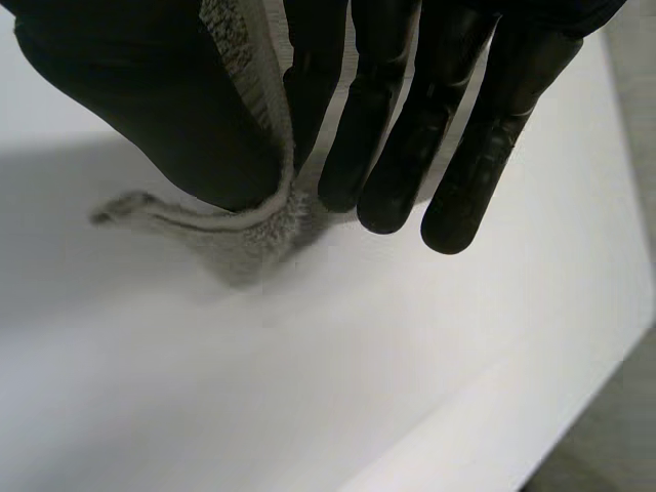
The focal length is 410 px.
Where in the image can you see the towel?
[250, 219]

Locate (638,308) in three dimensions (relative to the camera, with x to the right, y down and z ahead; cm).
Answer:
(46.2, 9.6, 58.9)

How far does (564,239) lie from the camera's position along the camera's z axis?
0.498 meters

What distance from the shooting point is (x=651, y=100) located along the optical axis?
23.00 inches

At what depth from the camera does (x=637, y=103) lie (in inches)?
23.46

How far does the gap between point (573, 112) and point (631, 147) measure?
0.538 ft

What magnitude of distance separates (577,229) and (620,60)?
11.44 inches

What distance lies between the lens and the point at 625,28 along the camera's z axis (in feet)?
1.914

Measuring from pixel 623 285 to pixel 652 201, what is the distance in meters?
0.152

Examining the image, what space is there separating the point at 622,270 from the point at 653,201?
0.135m

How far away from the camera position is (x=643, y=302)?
1.958 feet

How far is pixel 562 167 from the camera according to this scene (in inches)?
19.88

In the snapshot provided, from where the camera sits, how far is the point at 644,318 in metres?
0.596

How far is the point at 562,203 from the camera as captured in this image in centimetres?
50.0

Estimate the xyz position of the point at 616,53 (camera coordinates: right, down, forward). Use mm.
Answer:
(436, -282, 597)
